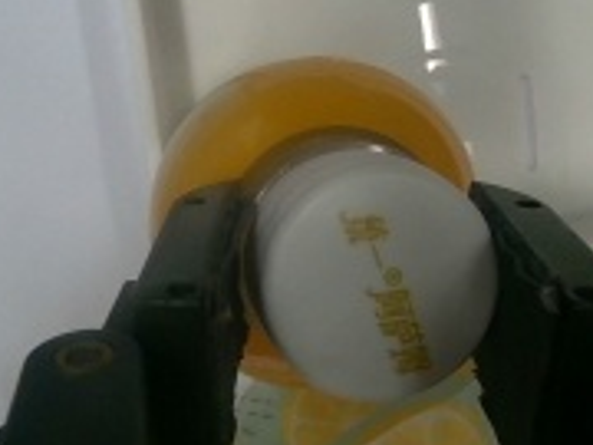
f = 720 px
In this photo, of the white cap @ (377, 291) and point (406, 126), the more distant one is point (406, 126).
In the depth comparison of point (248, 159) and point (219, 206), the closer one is point (219, 206).
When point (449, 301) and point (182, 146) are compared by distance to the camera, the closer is point (449, 301).
